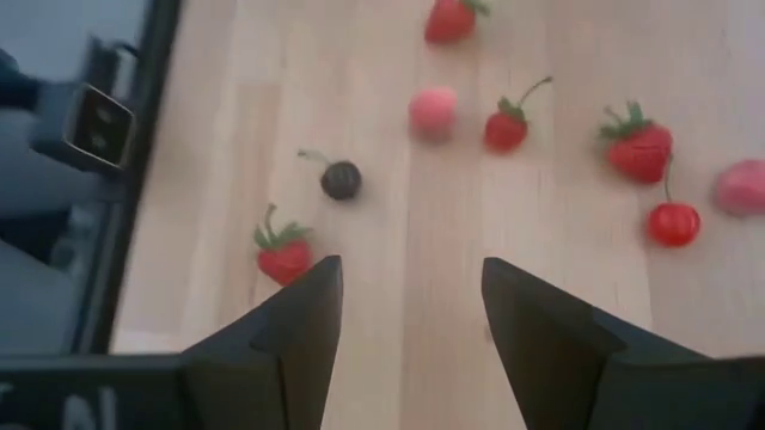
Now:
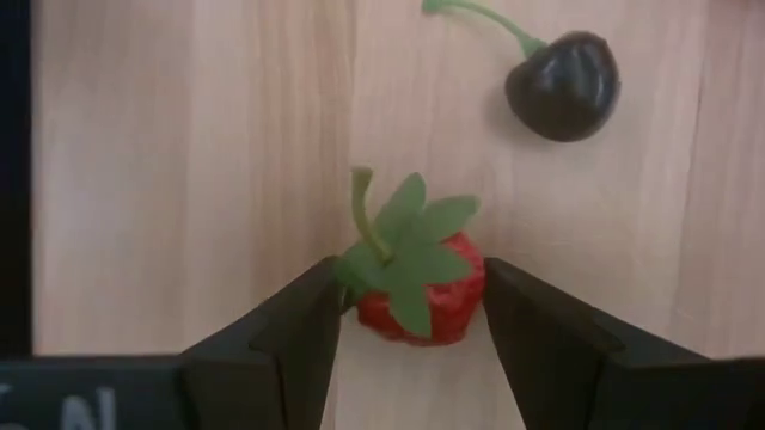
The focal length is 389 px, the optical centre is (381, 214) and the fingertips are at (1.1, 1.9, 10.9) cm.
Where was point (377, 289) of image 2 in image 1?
[269, 247]
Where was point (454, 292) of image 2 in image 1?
[295, 246]
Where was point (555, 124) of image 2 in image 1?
[337, 193]
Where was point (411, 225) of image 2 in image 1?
[289, 233]
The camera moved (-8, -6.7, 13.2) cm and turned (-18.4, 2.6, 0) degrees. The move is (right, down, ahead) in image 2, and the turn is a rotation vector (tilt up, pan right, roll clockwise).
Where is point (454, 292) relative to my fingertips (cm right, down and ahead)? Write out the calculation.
In image 1: (295, 246)
Lens distortion: small
With the camera's turn undone = (295, 246) rotated by (18.4, -2.6, 0) degrees = (274, 119)
Parallax in x = 274 - 454 = -180 px
Pixels from centre = 274 - 381 = -107 px
Depth = (focal length · move right - pixels from centre · move ahead) / parallax = (389 · (-8) - (-107) · 13.2) / (-180) = (-3112 - (-1412.4)) / (-180) = -1699.6 / (-180) = 9.4 cm
Right of the camera = (x - centre x) · depth / focal length = (454 - 381) · 9.4 / 389 = 1.8 cm
Down from the camera = (y - centre y) · depth / focal length = (292 - 214) · 9.4 / 389 = 1.9 cm
Offset = (right, down, depth) - fingertips = (1.8, 1.9, 9.4) - (1.1, 1.9, 10.9) = (0.7, 0.0, -1.5) cm
Between the fingers? yes
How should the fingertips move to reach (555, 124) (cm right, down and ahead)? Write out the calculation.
In image 1: (337, 193)
Lens distortion: small
With the camera's turn undone = (337, 193) rotated by (18.4, -2.6, 0) degrees = (315, 60)
Parallax in x = 315 - 555 = -240 px
Pixels from centre = 315 - 381 = -66 px
Depth = (focal length · move right - pixels from centre · move ahead) / parallax = (389 · (-8) - (-66) · 13.2) / (-240) = (-3112 - (-871.2)) / (-240) = -2240.8 / (-240) = 9.3 cm
Right of the camera = (x - centre x) · depth / focal length = (555 - 381) · 9.3 / 389 = 4.2 cm
Down from the camera = (y - centre y) · depth / focal length = (124 - 214) · 9.3 / 389 = -2.2 cm
Offset = (right, down, depth) - fingertips = (4.2, -2.2, 9.3) - (1.1, 1.9, 10.9) = (3.1, -4.1, -1.6) cm
Between the fingers? no
